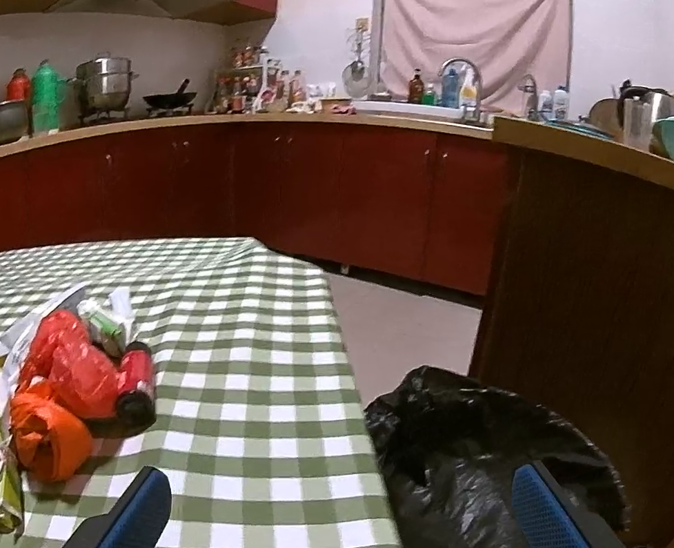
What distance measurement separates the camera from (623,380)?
53.7cm

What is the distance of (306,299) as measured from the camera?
0.37 m

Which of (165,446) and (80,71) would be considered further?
(80,71)

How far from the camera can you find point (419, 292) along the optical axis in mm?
1907

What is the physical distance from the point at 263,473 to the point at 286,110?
2204mm

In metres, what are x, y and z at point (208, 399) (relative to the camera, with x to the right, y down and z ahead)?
(-0.076, 0.072, 0.234)

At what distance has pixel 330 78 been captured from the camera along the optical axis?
222.6 cm

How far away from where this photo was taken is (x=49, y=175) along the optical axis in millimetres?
1211

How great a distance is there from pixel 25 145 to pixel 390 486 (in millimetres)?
1474

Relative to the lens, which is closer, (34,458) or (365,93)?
(34,458)

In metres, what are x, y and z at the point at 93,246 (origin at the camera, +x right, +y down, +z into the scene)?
(-0.381, -0.058, 0.592)

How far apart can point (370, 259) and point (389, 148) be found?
20.17 inches

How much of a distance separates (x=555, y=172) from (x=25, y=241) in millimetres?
1491

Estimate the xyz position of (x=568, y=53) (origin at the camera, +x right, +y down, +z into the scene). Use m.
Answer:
(1.143, -1.187, 1.719)

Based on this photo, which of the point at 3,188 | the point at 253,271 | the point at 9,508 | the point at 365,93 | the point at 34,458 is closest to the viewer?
the point at 9,508

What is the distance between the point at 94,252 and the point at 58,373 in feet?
1.45

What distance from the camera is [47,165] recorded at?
1.20 metres

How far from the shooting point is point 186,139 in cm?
176.8

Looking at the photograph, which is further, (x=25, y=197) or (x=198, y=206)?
(x=198, y=206)

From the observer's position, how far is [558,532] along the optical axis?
71 mm

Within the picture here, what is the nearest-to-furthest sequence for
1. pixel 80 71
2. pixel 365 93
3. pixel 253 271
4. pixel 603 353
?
pixel 253 271
pixel 603 353
pixel 80 71
pixel 365 93

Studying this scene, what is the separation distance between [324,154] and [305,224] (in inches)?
13.77

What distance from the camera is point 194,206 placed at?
1902mm
